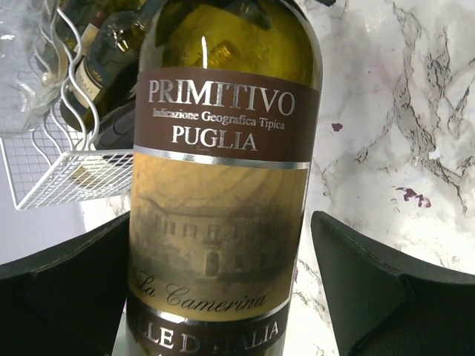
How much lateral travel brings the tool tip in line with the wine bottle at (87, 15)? 0.190m left
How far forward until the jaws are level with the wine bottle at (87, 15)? 0.323m
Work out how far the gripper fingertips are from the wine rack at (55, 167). 0.220m
